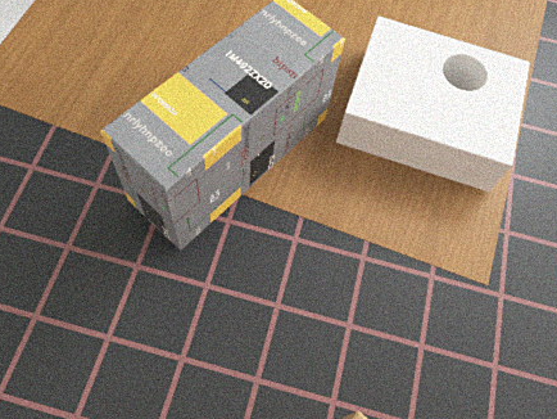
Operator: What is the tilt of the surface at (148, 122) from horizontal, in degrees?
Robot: 0
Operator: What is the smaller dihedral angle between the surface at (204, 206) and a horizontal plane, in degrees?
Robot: 90
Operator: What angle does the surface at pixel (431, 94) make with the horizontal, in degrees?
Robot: 0
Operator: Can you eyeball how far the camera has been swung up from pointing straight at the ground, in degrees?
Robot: 25
